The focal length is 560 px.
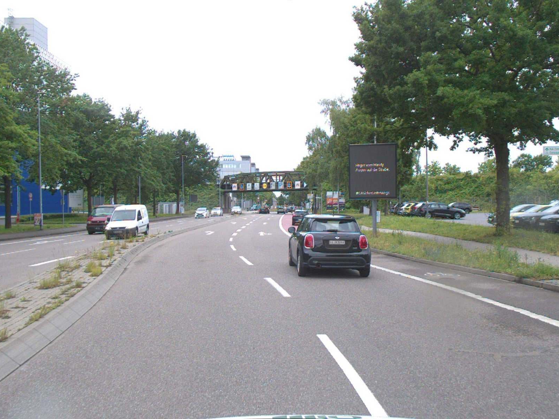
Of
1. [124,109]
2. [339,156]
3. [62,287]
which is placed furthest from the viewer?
[124,109]

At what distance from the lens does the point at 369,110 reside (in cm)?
2720

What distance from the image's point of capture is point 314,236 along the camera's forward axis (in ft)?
40.8

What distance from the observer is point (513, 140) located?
85.9 feet

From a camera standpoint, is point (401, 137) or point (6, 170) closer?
point (401, 137)

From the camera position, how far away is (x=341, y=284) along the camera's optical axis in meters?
11.9

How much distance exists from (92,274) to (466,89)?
15762mm

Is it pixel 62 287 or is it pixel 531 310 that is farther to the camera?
pixel 62 287

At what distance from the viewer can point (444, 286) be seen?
38.3 ft

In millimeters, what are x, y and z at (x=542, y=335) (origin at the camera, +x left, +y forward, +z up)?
(-3277, 6994, -1500)

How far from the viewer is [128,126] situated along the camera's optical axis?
2948 inches

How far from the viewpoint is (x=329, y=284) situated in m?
11.8

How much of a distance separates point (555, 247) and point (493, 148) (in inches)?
348

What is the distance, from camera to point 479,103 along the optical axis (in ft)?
64.5

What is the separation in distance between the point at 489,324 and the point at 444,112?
16692 millimetres

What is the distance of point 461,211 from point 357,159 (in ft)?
82.4

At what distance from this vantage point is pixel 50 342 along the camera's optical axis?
6420mm

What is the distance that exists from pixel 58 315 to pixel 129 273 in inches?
242

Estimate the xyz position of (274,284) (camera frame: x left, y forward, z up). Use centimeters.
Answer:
(11, 1164, -147)

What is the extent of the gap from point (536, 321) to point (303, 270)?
569cm

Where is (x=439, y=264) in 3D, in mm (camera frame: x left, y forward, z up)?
(-4670, 16439, -1533)

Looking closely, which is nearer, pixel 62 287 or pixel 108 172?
pixel 62 287

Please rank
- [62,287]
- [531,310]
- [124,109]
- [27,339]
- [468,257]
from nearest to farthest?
[27,339] < [531,310] < [62,287] < [468,257] < [124,109]
